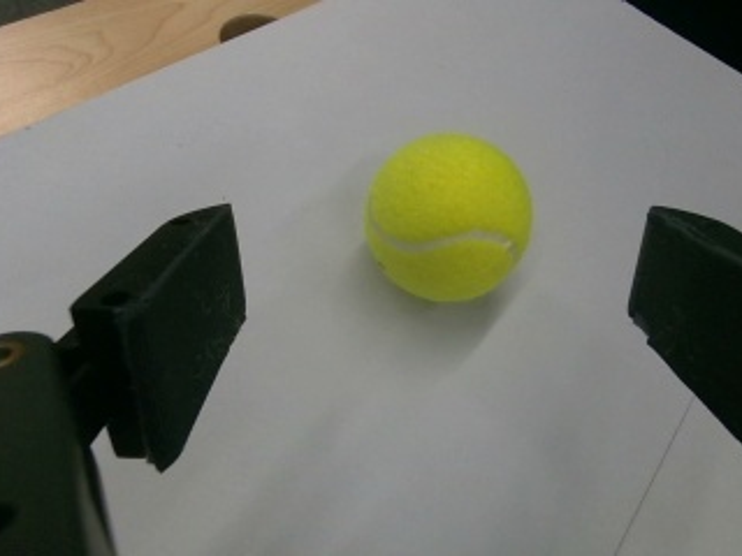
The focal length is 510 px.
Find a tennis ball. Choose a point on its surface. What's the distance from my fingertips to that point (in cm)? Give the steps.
Where the fingertips would meet: pixel (427, 256), depth ≈ 10.8 cm
Tennis ball: pixel (448, 211), depth ≈ 17.2 cm
Forward = object depth - fingertip depth = 17.2 - 10.8 = 6.4 cm
Right of the fingertips ≈ 1.0 cm
Down from the fingertips ≈ -1.8 cm
Total distance = √(forward² + right² + down²) = √(6.4² + 1.0² + (-1.8)²) = 6.7 cm
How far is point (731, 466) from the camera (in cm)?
20.6
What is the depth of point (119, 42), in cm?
30.0
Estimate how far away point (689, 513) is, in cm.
19.2
